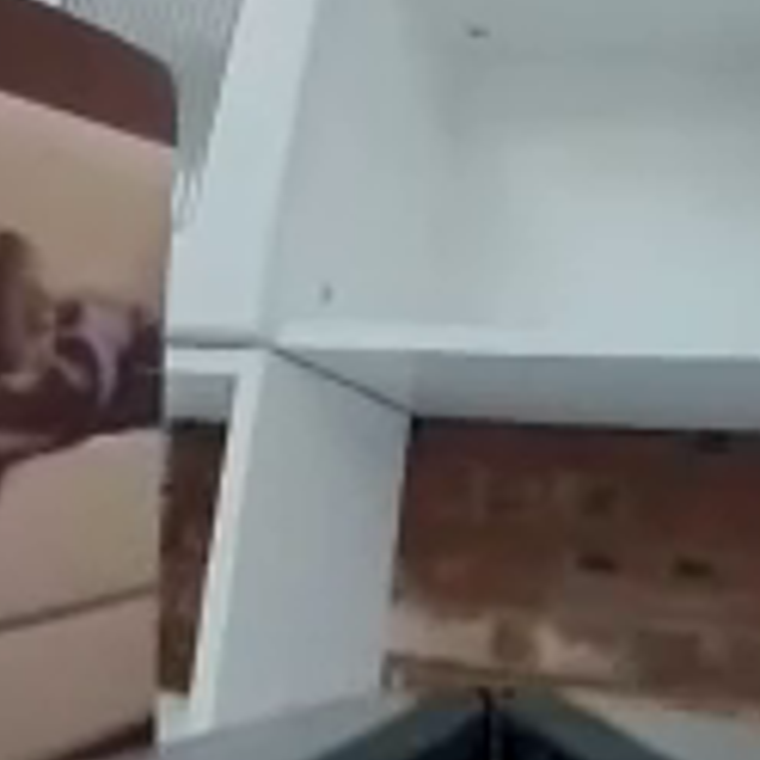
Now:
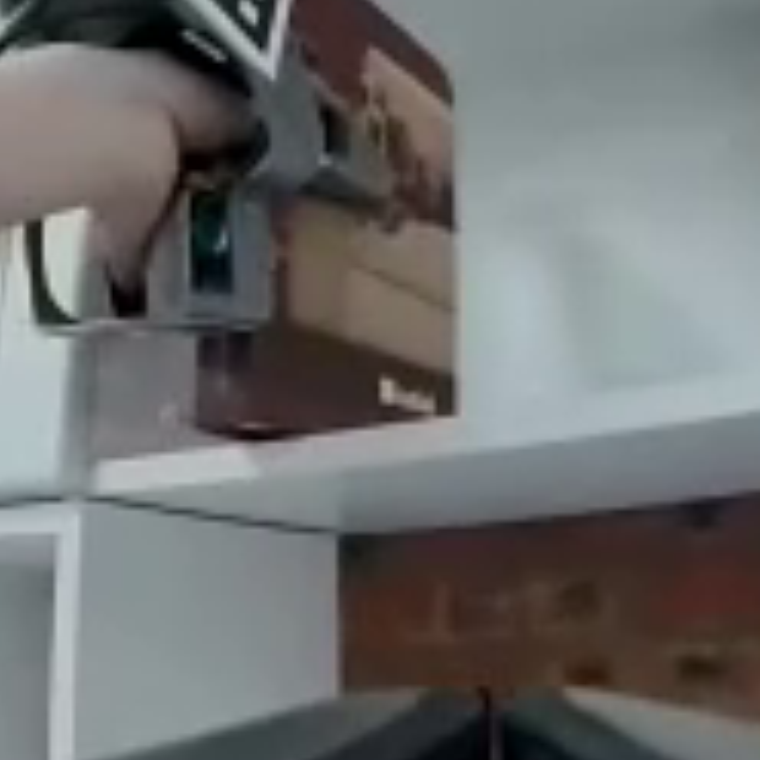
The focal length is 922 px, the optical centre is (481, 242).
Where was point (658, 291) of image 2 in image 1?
[714, 257]
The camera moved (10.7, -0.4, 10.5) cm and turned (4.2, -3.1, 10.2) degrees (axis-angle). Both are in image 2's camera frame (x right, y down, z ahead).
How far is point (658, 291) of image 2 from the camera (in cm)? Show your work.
Same point in image 1: (714, 257)
Lens distortion: small
With the camera's turn undone = (714, 257) rotated by (-4.2, 3.1, -10.2) degrees = (773, 278)
Parallax in x = 773 − 658 = 115 px
Pixels from centre = 773 − 481 = 292 px
Depth = (focal length × move right − pixels from centre × move ahead) ÷ parallax = (922 × 10.7 − 292 × 10.5) ÷ 115 = (9865.4 − 3066) ÷ 115 = 6799.4 ÷ 115 = 59.1 cm
